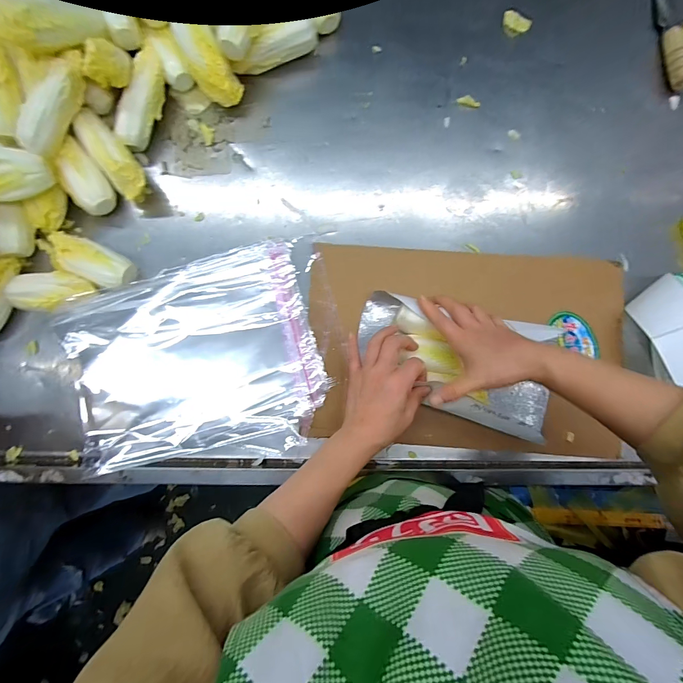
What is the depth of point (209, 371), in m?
0.45
